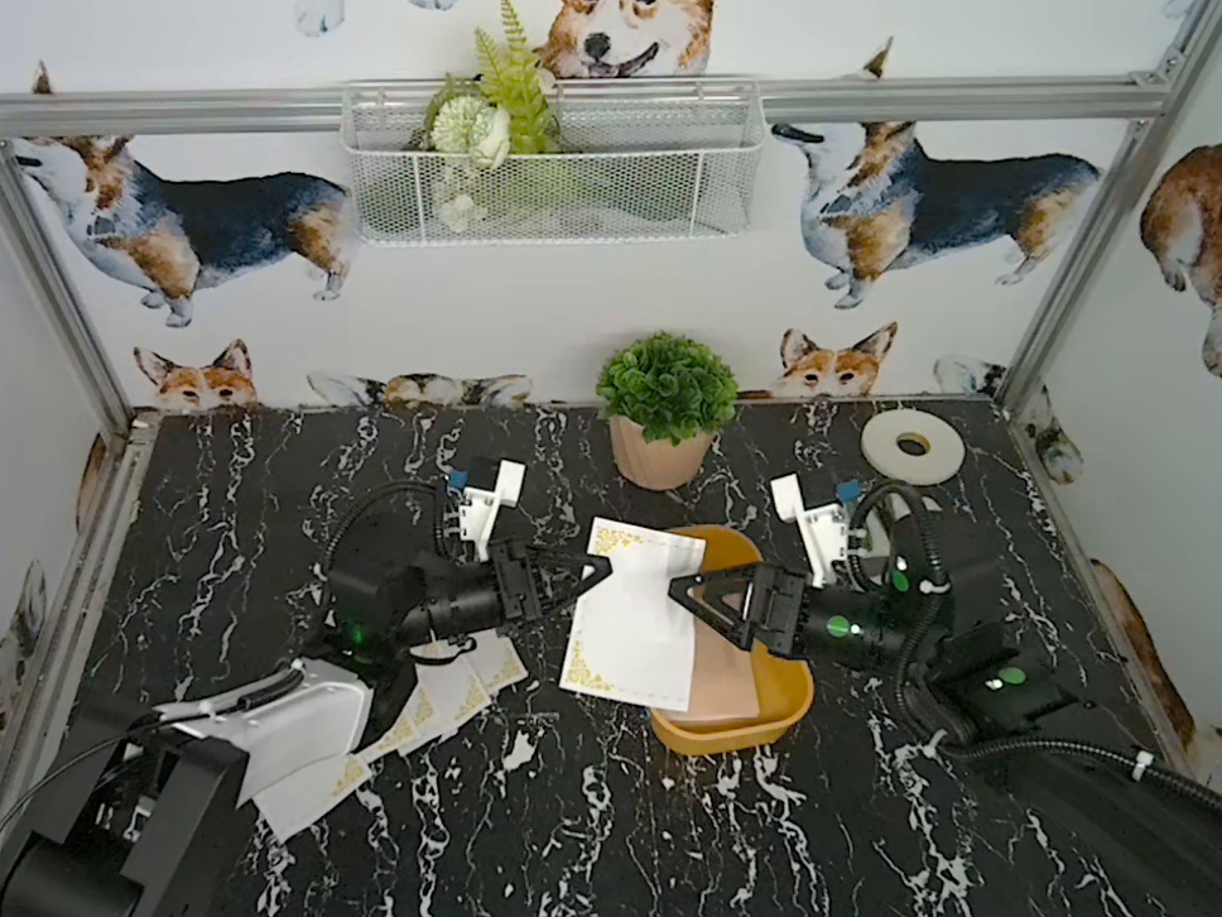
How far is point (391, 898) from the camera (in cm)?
84.7
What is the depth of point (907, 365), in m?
1.257
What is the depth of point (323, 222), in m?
1.061
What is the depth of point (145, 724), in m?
0.503
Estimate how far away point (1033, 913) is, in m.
0.839
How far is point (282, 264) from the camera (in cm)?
110.5
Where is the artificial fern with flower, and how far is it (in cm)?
(474, 126), 83.7 cm
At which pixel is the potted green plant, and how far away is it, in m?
(663, 397), 1.013 m
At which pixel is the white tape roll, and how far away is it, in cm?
(880, 437), 121.0 cm
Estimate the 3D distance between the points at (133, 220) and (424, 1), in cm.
41.4
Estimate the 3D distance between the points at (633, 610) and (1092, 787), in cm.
34.8
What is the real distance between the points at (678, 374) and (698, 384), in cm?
2.4
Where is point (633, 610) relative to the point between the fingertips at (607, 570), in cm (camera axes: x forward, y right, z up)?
-0.4, 2.1, -3.3
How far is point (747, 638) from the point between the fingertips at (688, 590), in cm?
9.7
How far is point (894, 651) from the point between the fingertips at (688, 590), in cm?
16.7
